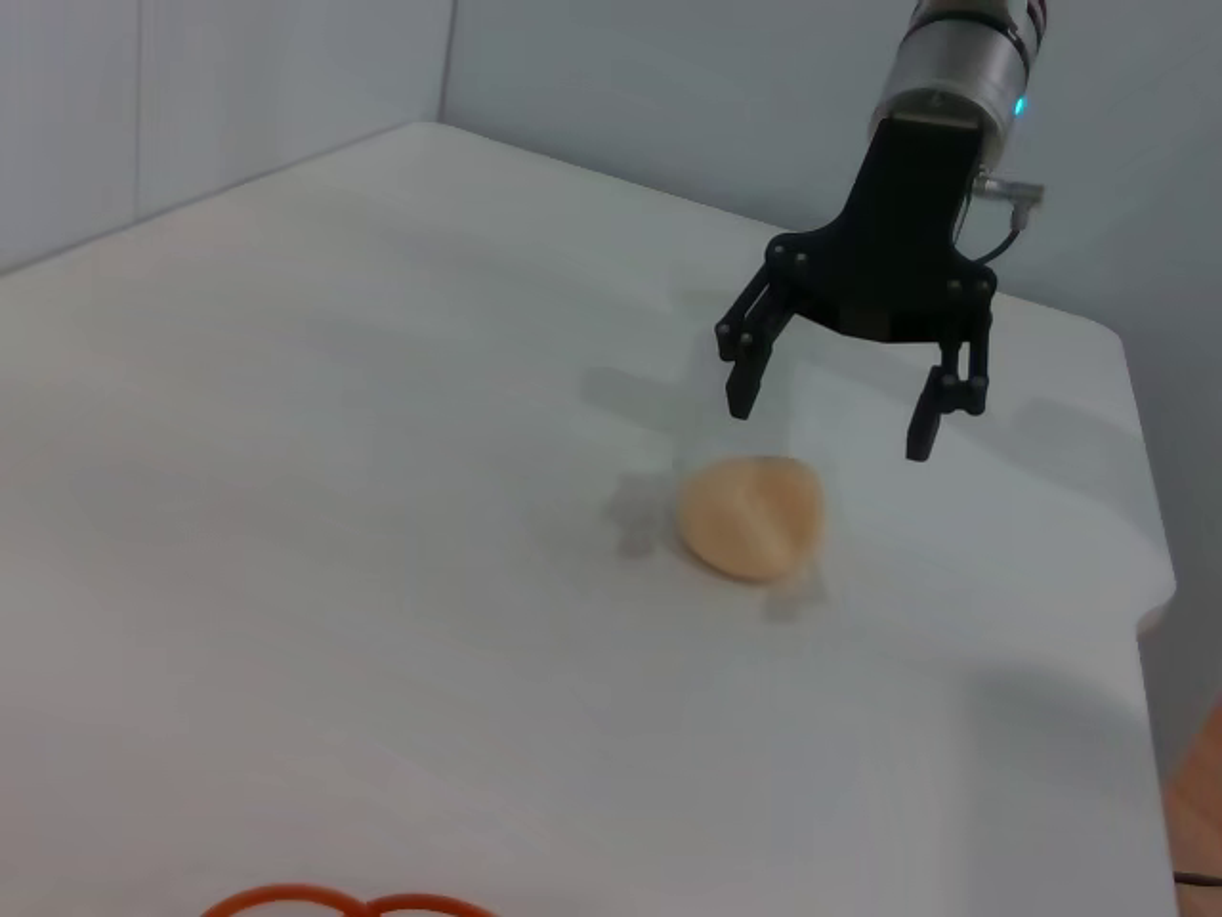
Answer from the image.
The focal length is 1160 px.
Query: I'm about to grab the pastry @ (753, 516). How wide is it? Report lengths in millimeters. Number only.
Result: 65
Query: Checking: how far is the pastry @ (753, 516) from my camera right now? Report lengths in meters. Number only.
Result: 0.492
